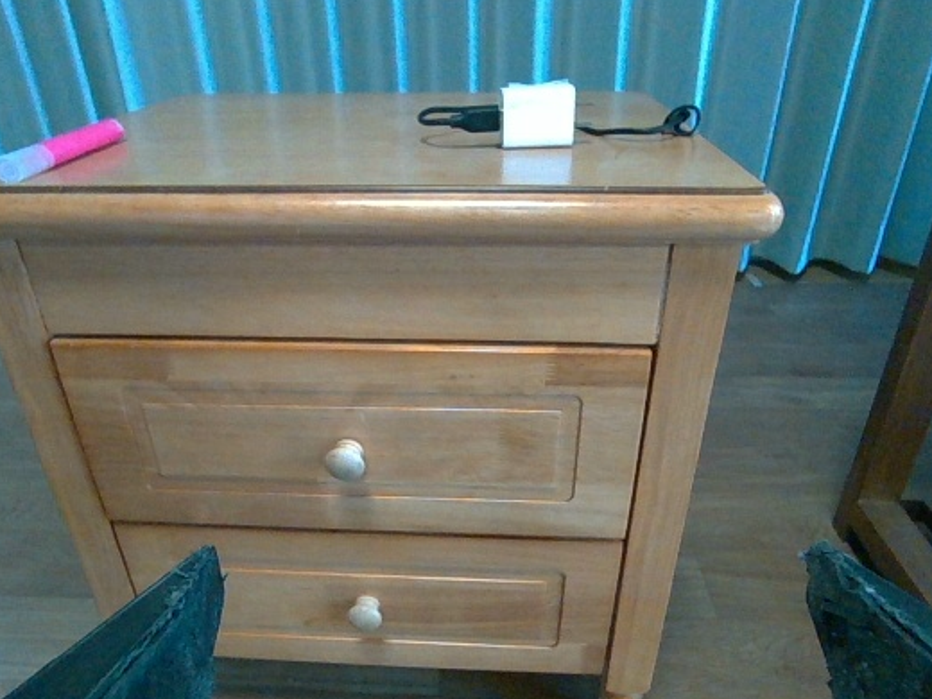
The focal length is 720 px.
**If pixel rows were numbered from the bottom of the photo upward, which of the knob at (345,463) or the dresser would sit on a higher-numbered row?**
the dresser

**If your eyes travel down the frame, which of the dresser or the knob is the final one they meet?**
the knob

